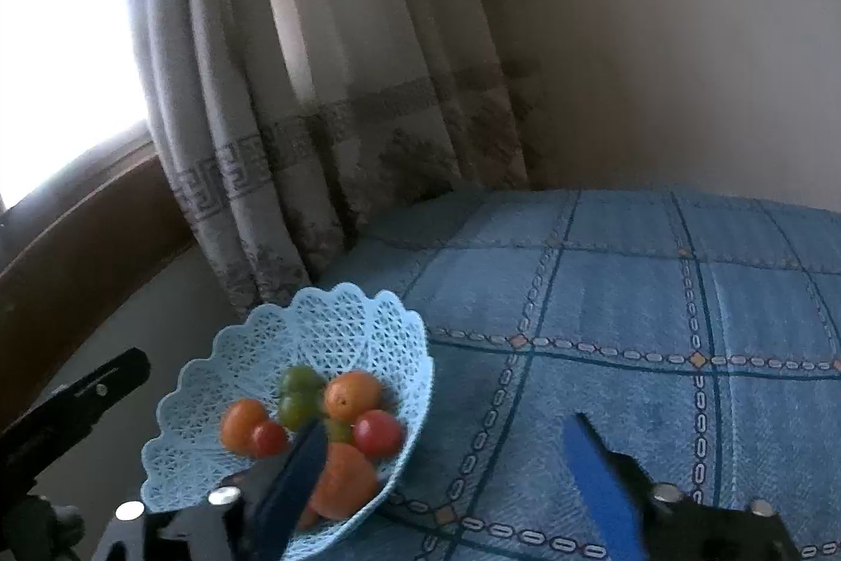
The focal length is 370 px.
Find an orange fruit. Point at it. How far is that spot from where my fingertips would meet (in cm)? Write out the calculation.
Where the fingertips would meet: at (449, 424), depth ≈ 12.9 cm
Orange fruit: at (355, 392), depth ≈ 21.0 cm
Ahead = object depth - fingertip depth = 21.0 - 12.9 = 8.1 cm
Right of the fingertips ≈ -5.5 cm
Down from the fingertips ≈ 0.5 cm
Distance = √(ahead² + right² + down²) = √(8.1² + (-5.5)² + 0.5²) = 9.8 cm
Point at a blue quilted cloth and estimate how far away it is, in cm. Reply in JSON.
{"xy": [738, 344], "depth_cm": 19.4}
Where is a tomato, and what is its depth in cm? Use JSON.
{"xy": [378, 433], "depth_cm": 18.7}
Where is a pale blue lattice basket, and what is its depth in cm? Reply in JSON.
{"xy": [338, 331], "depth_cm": 27.4}
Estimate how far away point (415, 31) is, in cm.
45.5
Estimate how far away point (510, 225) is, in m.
0.389
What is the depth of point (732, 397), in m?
0.171
